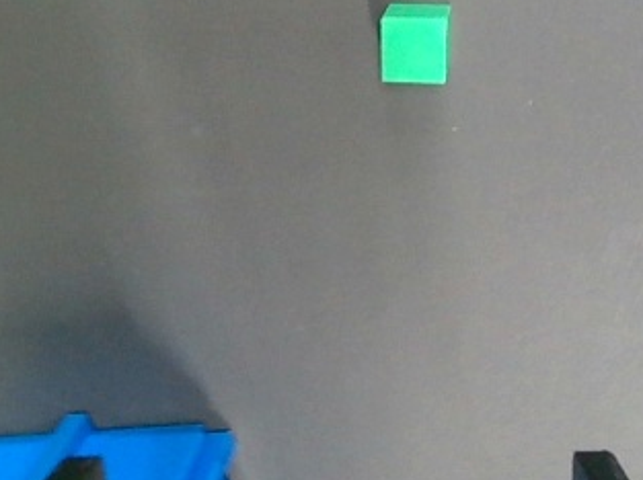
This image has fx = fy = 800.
What width must the gripper clear to close on the small green cube?
[A] 0.036 m
[B] 0.076 m
[A] 0.036 m
